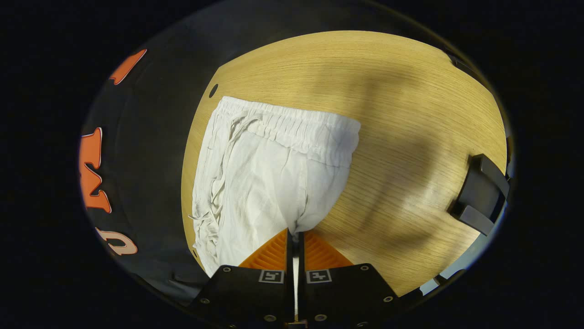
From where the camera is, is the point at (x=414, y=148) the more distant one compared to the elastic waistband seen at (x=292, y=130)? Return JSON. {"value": false}
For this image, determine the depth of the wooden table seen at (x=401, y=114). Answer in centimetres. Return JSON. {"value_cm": 8.7}
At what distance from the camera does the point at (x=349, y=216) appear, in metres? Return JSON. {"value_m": 0.112}
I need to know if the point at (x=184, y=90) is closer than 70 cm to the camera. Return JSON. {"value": true}
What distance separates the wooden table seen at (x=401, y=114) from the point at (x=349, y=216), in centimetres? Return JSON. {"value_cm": 10.7}
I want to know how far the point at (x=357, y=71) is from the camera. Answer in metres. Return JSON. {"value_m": 0.109}
